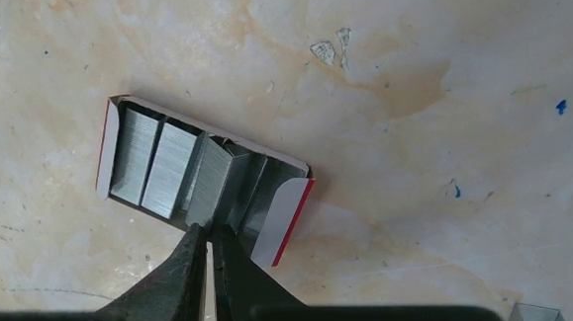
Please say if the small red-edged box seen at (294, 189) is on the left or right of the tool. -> Right.
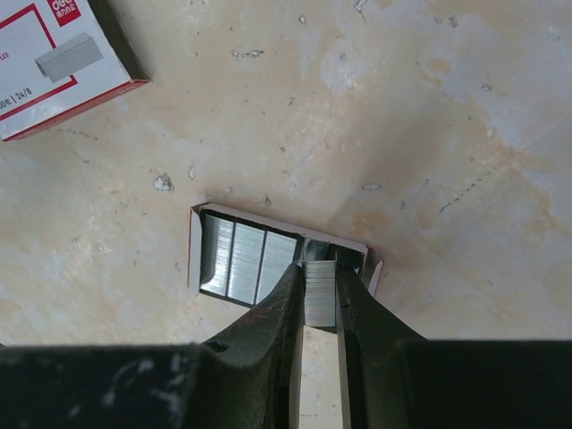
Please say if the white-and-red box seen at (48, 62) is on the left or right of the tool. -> Left.
